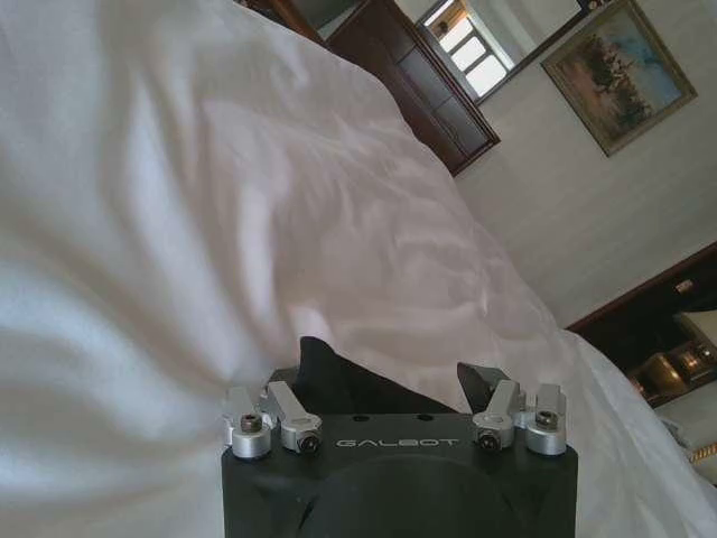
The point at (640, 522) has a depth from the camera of 0.57 m.
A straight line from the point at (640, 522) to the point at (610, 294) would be 3.23 m long.
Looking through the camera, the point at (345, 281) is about 0.32 m away.
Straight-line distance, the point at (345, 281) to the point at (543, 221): 3.31 m.
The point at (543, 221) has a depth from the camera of 3.30 m.
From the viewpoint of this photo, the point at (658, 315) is 3.19 m away.
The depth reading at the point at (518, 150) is 3.17 m.
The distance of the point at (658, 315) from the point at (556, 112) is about 1.64 m.
